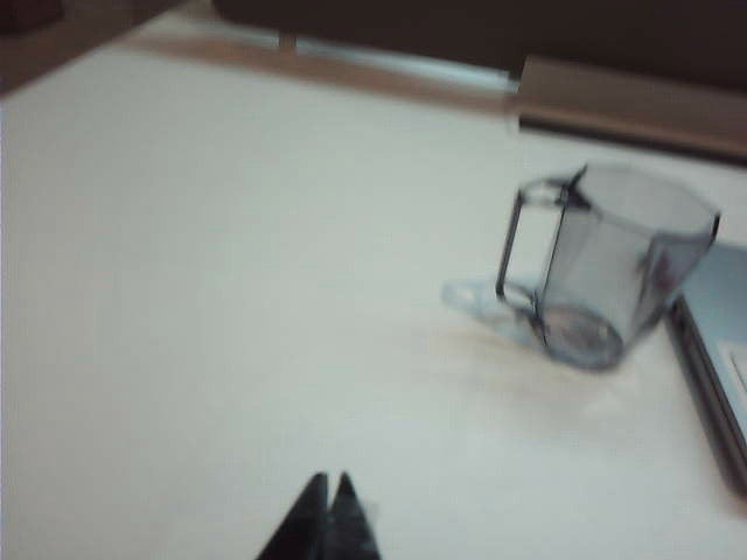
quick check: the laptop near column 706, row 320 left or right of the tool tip From the hand's current position, the laptop near column 706, row 320 is to the right.
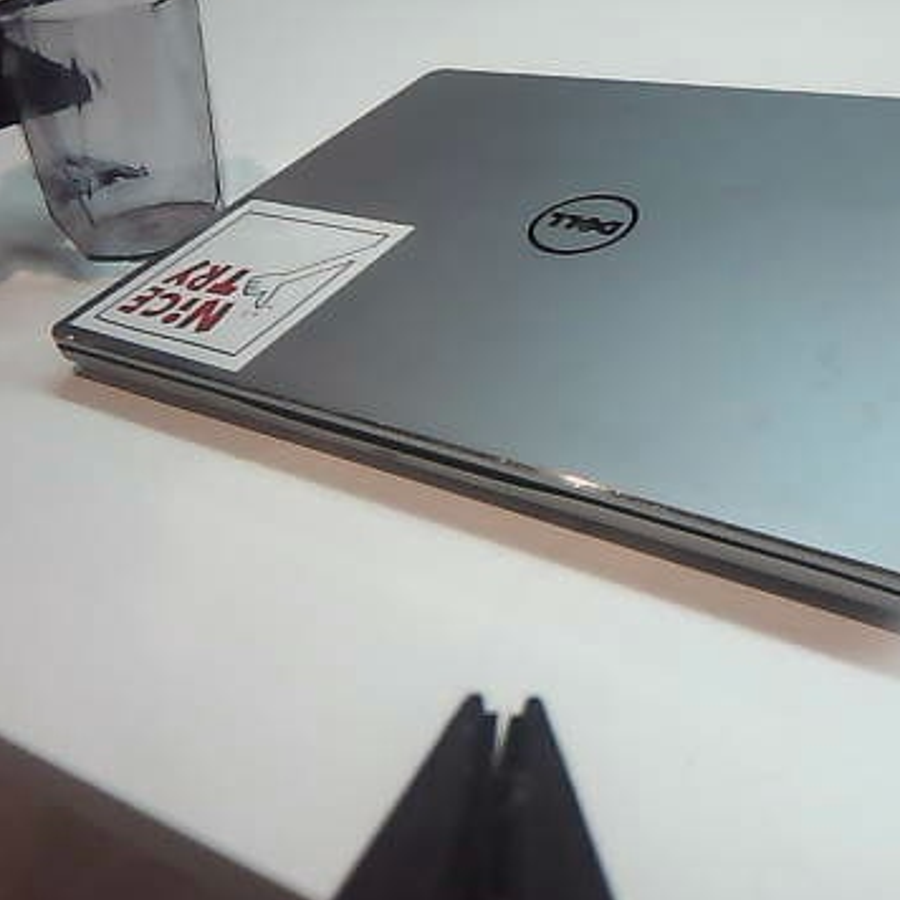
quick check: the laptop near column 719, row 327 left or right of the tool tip From the hand's current position, the laptop near column 719, row 327 is to the right.
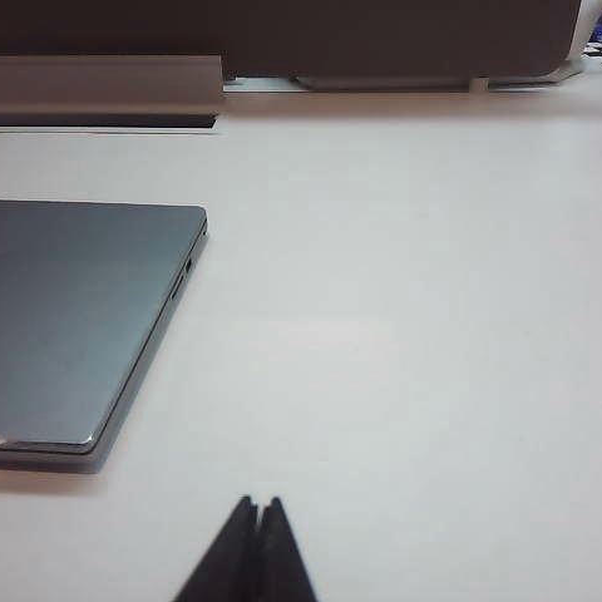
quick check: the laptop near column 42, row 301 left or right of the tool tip From the hand's current position, the laptop near column 42, row 301 is to the left.
